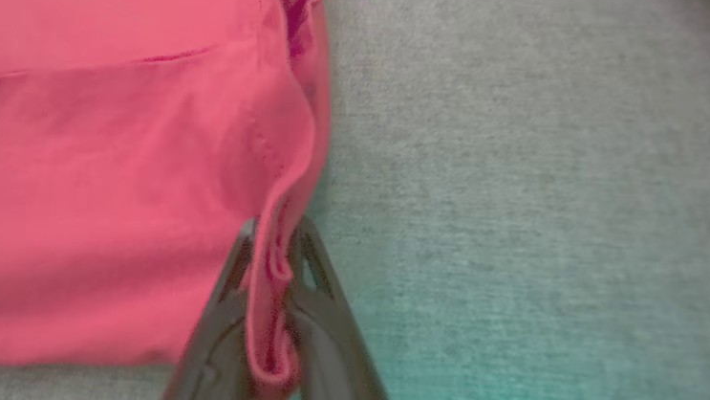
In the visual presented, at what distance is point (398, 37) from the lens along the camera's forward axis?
151 millimetres

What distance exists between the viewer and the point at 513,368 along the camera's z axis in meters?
0.101

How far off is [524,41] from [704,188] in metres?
0.062

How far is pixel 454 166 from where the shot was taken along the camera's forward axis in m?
0.126

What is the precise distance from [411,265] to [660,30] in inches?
4.59

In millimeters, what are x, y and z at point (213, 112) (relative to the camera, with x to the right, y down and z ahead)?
(-35, -22, 115)

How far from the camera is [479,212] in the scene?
11.9cm

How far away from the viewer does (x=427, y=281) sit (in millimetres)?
109

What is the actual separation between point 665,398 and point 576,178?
0.167 ft

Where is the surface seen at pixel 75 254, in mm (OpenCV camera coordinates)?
(-64, 13, 99)

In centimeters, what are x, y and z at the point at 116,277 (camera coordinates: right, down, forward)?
(-5.4, 1.8, 10.0)

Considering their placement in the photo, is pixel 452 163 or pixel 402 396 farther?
pixel 452 163

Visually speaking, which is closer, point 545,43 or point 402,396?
point 402,396

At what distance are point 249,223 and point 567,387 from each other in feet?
0.233

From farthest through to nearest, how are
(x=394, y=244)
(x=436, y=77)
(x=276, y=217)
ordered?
(x=436, y=77), (x=394, y=244), (x=276, y=217)

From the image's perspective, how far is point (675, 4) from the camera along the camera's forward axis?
16.9cm

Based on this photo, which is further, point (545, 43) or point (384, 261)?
point (545, 43)

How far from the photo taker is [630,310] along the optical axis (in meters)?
0.109

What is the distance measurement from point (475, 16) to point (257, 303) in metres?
0.124

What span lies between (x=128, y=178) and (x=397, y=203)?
68mm

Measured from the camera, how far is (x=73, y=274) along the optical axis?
9.8 cm

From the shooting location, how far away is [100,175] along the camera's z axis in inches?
4.43

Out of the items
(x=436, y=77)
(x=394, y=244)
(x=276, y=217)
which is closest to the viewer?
(x=276, y=217)
